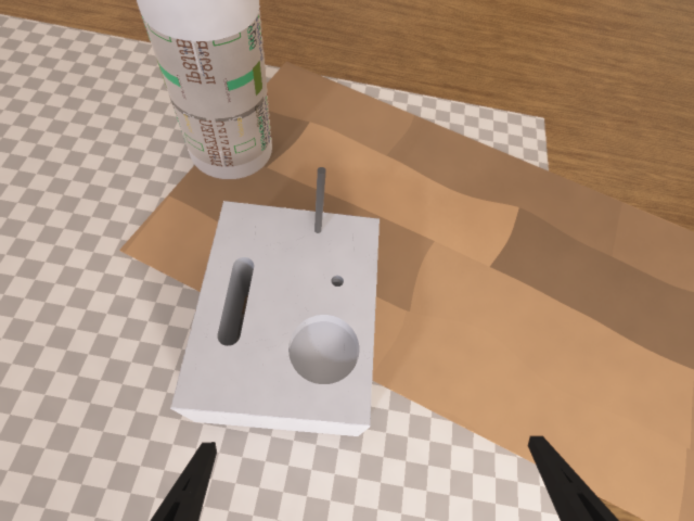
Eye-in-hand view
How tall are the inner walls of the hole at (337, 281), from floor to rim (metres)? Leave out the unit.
0.009
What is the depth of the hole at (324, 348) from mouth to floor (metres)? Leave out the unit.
0.011
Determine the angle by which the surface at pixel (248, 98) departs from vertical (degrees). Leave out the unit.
0
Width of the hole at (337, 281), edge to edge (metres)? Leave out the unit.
0.007
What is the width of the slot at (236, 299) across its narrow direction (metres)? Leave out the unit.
0.012
